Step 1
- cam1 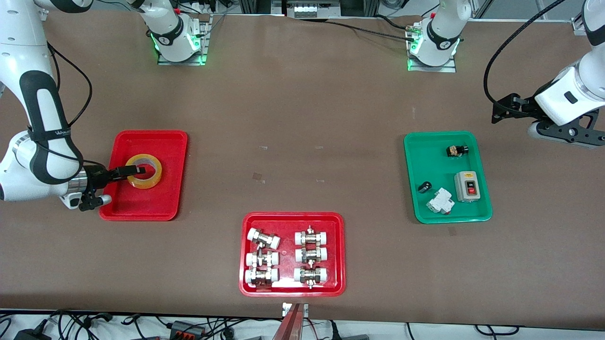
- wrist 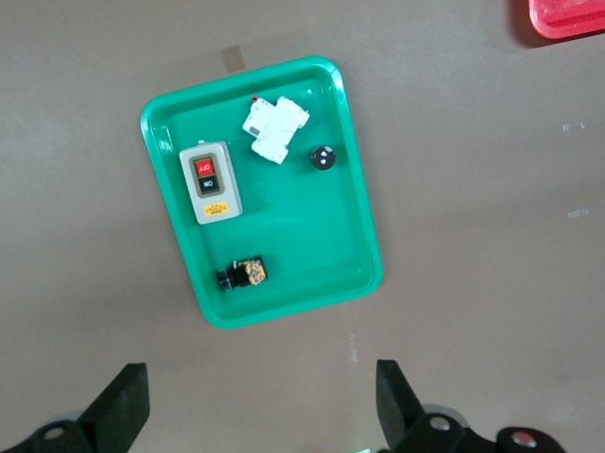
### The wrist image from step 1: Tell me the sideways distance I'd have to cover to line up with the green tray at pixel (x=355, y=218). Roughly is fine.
right 4 inches

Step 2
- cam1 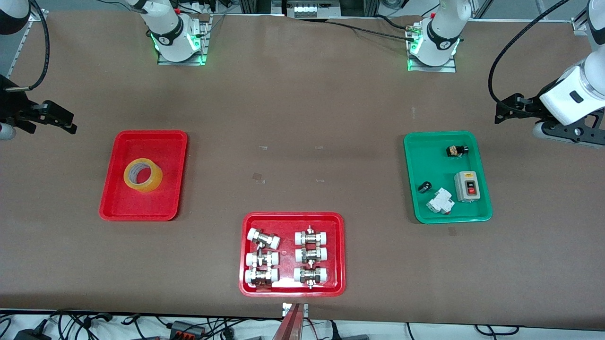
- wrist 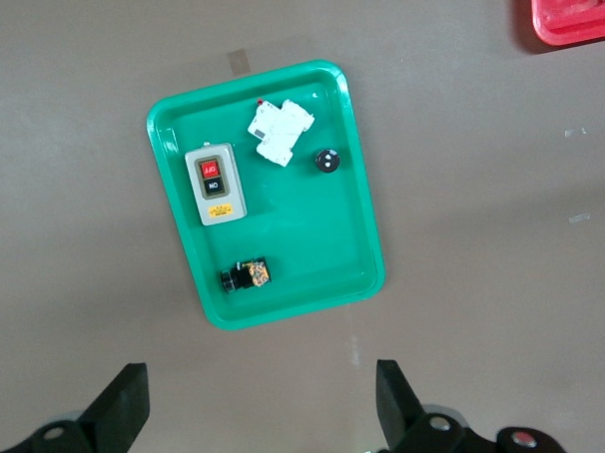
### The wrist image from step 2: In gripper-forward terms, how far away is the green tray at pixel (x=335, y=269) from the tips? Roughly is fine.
approximately 16 inches

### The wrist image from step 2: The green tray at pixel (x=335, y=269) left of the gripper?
nope

